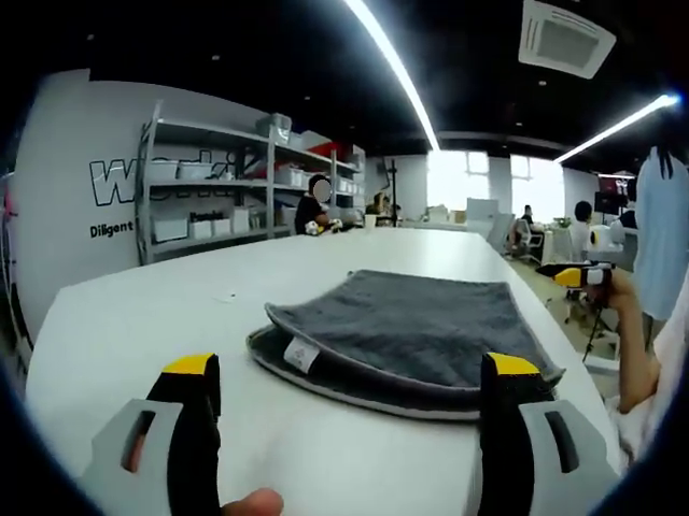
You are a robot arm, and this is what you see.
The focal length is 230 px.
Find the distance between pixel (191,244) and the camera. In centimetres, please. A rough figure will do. Roughly 181 cm.
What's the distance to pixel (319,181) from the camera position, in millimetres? Roughly 2317 mm.
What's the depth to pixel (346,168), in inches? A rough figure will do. Roughly 174 in.
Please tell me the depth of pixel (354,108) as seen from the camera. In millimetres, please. Roughly 3545 mm.
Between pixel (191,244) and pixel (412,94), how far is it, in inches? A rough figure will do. Roughly 125 in.
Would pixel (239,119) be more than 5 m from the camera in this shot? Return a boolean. False
